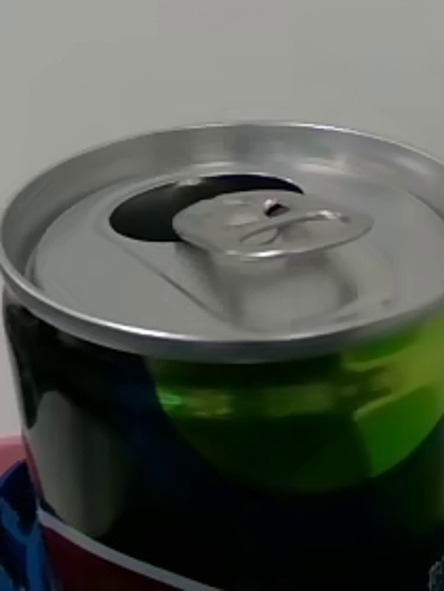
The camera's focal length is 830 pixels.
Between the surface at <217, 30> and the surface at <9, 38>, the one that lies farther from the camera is the surface at <9, 38>.
